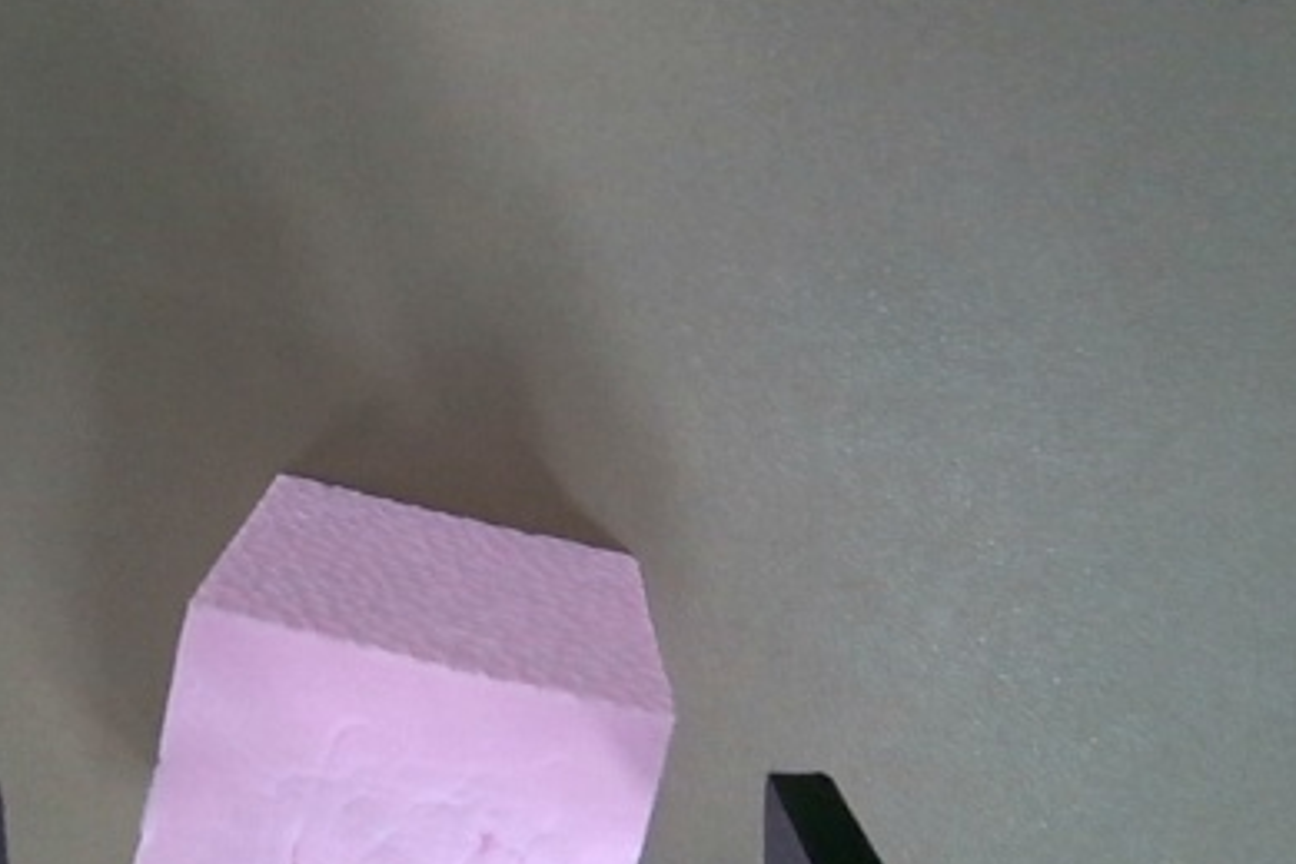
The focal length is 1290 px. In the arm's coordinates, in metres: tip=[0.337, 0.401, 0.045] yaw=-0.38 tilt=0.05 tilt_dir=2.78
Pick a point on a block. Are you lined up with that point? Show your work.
Block: pixel (413, 742)
Spot straight below the gripper: (385, 799)
Offset right in the image ≈ 0.006 m
Offset up in the image ≈ 0.013 m
Image right, in the arm's axes = (cos(yaw), sin(yaw)) = (cos(-0.38), sin(-0.38)) = (0.929, -0.371)
Image up, in the arm's axes = (-sin(yaw), cos(yaw)) = (0.371, 0.929)
Move = offset right * image right + offset up * image up = 0.006 * (0.929, -0.371) + 0.013 * (0.371, 0.929) = (0.010, 0.010) m
New position = tip + move = (0.337, 0.401) + (0.010, 0.010) = (0.347, 0.411) m
Length of the move = sqrt(0.010^2 + 0.010^2) = 0.014 m
Lined up (within 0.02 m)? 0.014 < 0.02, so yes
